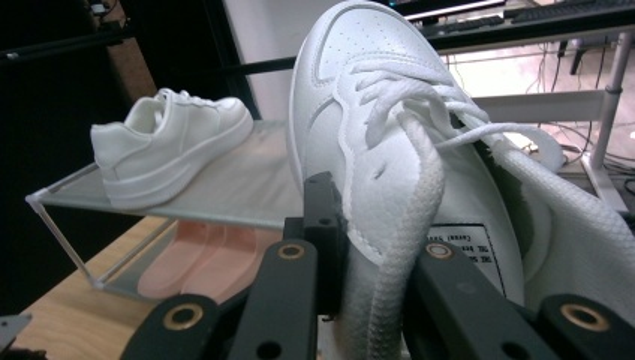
Please report the distance between the lens and point (x=494, y=119). Answer in m. Return JSON.
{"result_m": 1.65}

Between point (x=208, y=21) and point (x=253, y=54), what's the distance (m)? Return JSON.
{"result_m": 0.51}

Under 0.7 metres from the camera, point (x=208, y=21)? Return JSON.
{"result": false}

What's the camera depth reading for point (x=593, y=122) (m)? Return JSON.
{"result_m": 1.52}

Report the depth value at point (x=93, y=15). Answer in m. Return JSON.
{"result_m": 1.29}

So is point (x=562, y=98) further from the camera than 4 metres, would you say? Return JSON.
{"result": false}

